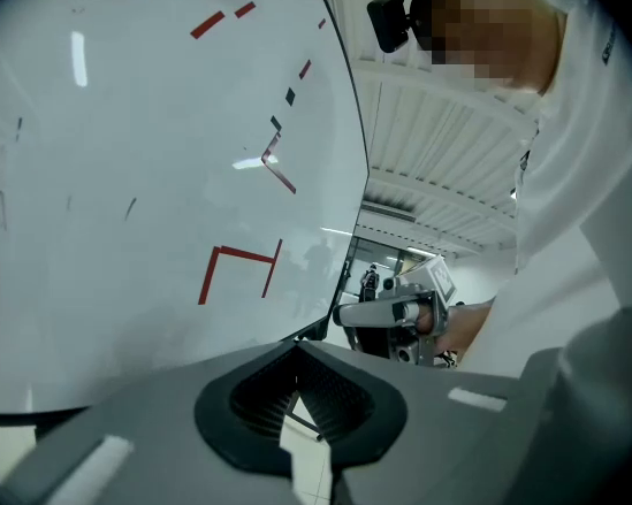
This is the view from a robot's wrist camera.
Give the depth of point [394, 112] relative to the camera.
Estimated at 61.8 inches.
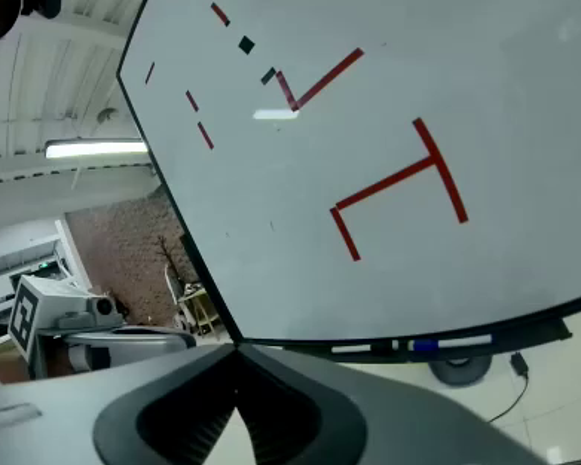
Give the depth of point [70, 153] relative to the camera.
Estimated at 48.4 inches.
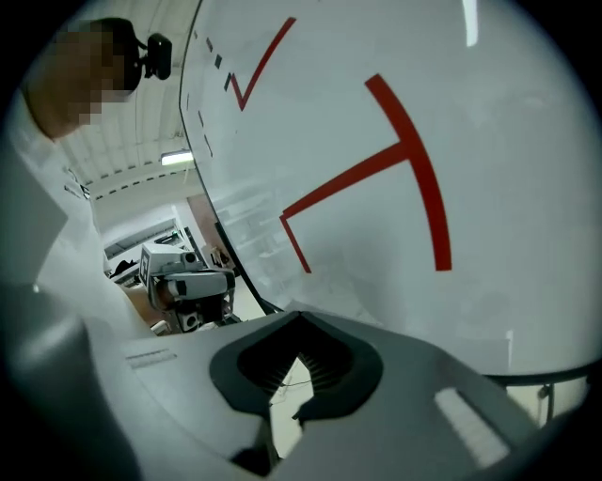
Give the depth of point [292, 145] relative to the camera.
Estimated at 4.3 inches.
